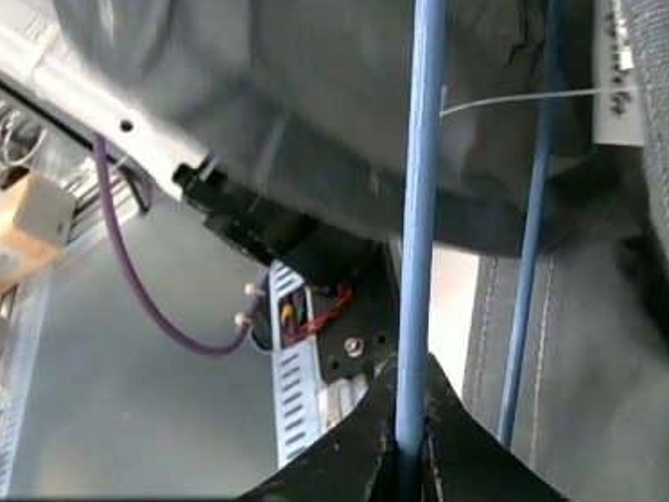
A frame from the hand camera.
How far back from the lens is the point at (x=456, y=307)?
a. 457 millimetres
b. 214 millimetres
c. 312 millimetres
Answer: a. 457 millimetres
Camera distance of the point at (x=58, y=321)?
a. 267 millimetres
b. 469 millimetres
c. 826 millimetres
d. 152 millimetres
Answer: c. 826 millimetres
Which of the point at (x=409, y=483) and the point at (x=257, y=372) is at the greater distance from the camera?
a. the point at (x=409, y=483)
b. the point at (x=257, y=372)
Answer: b. the point at (x=257, y=372)
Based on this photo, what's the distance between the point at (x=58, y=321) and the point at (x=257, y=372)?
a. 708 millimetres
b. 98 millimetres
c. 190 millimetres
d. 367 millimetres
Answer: d. 367 millimetres
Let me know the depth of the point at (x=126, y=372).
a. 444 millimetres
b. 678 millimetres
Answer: b. 678 millimetres
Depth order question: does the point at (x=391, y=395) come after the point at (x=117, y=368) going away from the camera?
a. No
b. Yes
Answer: a. No
